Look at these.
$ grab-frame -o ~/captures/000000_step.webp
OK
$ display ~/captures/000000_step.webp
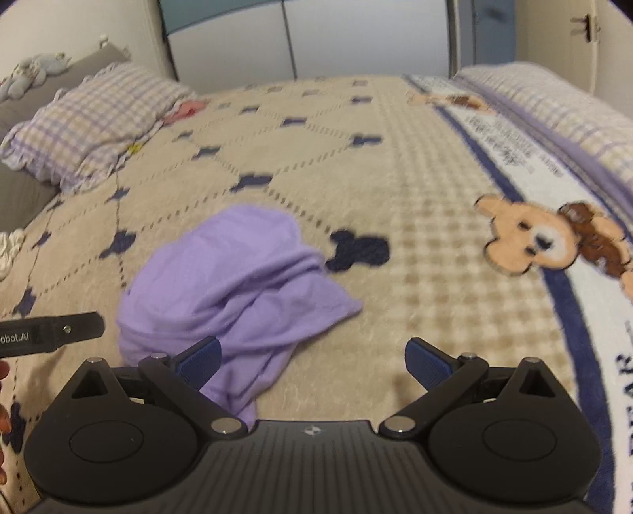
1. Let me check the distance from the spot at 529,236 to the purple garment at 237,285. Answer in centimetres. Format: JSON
{"value_cm": 28.5}
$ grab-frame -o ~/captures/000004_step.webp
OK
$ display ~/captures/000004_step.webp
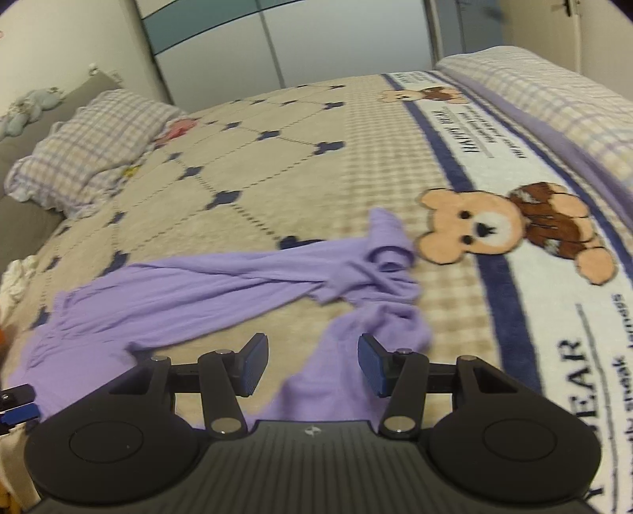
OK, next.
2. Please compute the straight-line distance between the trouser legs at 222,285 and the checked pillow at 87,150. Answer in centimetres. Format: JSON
{"value_cm": 82.2}
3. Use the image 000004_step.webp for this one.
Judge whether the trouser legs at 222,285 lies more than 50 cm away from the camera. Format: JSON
{"value": false}
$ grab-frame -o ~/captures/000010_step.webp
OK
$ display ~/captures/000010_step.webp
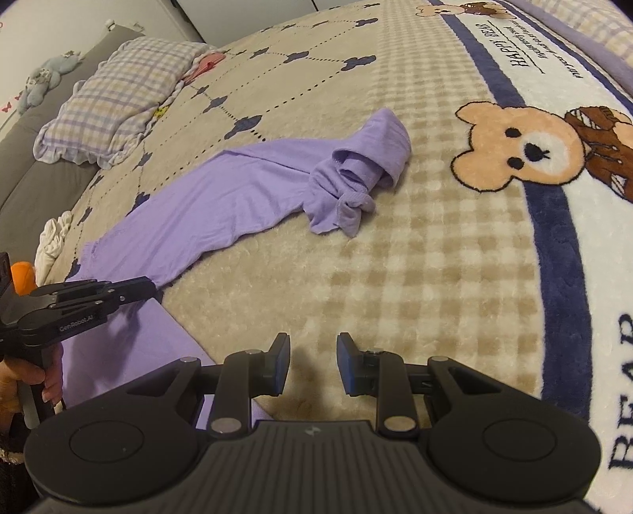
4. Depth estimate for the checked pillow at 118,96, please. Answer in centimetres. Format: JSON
{"value_cm": 66.0}
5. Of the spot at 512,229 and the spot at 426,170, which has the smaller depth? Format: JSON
{"value": "spot at 512,229"}
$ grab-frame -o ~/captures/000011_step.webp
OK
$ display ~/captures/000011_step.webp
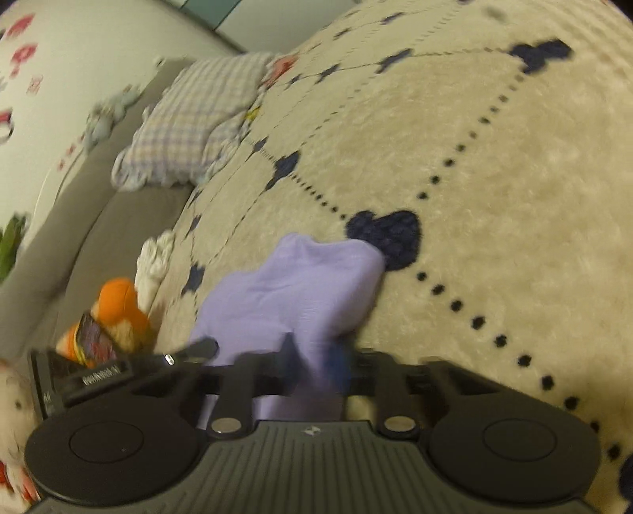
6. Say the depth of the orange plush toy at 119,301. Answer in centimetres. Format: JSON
{"value_cm": 37.8}
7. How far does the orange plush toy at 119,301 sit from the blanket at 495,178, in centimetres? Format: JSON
{"value_cm": 47.5}
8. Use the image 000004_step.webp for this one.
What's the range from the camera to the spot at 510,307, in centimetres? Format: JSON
{"value_cm": 20.3}
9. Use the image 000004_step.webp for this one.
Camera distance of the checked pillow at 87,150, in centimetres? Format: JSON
{"value_cm": 67.4}
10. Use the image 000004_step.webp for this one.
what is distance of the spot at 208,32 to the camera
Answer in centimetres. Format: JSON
{"value_cm": 124.3}
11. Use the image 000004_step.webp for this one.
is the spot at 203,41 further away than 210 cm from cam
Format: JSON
{"value": false}
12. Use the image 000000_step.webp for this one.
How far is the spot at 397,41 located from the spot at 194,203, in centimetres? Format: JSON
{"value_cm": 150.3}
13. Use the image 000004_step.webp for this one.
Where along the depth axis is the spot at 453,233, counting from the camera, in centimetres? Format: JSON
{"value_cm": 27.8}
